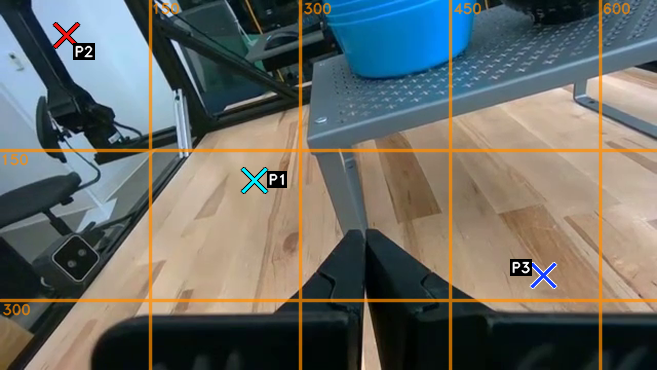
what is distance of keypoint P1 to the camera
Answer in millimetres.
497 mm
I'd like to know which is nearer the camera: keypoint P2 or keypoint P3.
Keypoint P3
